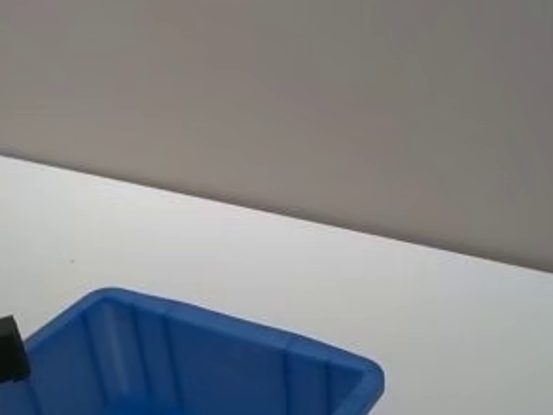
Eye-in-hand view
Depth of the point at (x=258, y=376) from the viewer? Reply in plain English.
It's about 37.2 cm away.
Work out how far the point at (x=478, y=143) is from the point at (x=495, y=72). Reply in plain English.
Estimated: 5.0 cm.
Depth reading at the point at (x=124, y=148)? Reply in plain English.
Roughly 71.2 cm from the viewpoint.
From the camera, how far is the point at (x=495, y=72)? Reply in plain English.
50.0 cm from the camera.
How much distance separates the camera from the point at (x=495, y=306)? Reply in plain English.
Depth: 49.3 cm.
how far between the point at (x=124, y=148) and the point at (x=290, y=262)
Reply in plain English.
Straight line: 23.5 cm.
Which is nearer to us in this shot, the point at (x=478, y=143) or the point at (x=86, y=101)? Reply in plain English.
The point at (x=478, y=143) is the nearer one.
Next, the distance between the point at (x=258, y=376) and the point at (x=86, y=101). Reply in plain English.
Roughly 42.3 cm.
